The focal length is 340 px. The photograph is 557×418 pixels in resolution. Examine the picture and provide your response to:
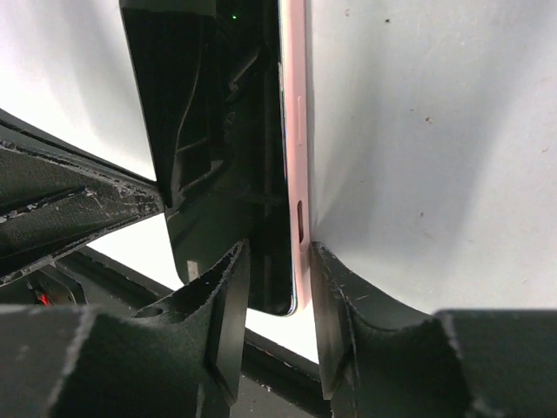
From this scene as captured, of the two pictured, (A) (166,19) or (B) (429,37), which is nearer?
(B) (429,37)

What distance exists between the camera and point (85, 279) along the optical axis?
12.10 inches

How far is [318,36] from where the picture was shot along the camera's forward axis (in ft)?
0.38

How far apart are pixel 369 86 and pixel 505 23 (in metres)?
0.04

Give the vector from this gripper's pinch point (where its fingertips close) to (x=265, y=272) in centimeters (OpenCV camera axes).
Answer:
(-0.6, 1.1, 0.4)

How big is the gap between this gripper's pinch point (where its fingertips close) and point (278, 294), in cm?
2.2

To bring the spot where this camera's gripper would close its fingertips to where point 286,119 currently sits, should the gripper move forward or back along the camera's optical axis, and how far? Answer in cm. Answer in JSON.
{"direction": "back", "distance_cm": 2.8}

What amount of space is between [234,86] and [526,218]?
0.347ft

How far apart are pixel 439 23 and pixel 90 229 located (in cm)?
15.3

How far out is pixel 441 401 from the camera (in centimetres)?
4.0

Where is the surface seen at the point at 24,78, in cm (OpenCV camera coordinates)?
(-17.7, -9.1, 23.1)

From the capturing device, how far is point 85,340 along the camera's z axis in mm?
33

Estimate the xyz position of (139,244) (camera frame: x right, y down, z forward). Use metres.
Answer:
(-0.098, 0.023, 0.233)

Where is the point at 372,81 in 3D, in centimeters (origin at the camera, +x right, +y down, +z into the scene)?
(2.9, -4.3, 11.1)

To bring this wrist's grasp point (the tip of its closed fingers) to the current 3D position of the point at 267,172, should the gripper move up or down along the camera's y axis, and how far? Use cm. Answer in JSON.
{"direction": "up", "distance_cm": 3.2}

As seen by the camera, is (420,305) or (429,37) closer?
(429,37)

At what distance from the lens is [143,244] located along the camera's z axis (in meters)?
0.23

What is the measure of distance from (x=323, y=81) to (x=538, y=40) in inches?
2.41

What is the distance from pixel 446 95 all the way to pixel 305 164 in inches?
2.16

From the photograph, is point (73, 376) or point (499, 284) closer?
point (73, 376)

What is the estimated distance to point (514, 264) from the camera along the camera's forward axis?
0.11 m

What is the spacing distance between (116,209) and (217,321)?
0.314 ft

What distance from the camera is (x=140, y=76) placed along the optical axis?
0.14 metres

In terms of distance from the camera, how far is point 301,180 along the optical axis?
0.14m

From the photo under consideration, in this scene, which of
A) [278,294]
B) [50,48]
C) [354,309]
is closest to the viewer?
[354,309]

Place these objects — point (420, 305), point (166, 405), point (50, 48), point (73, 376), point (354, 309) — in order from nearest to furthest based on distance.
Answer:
1. point (73, 376)
2. point (166, 405)
3. point (354, 309)
4. point (420, 305)
5. point (50, 48)

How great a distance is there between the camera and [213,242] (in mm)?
163
